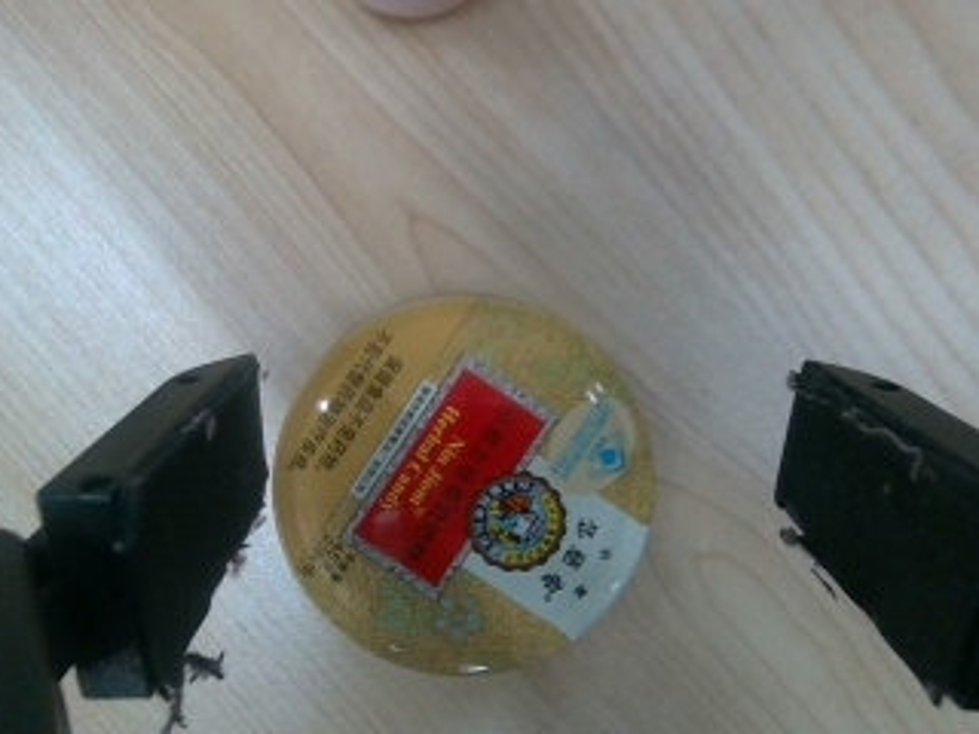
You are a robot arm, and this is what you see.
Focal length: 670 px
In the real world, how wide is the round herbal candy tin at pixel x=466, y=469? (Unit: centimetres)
6.9
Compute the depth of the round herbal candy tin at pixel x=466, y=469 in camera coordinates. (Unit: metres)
0.120
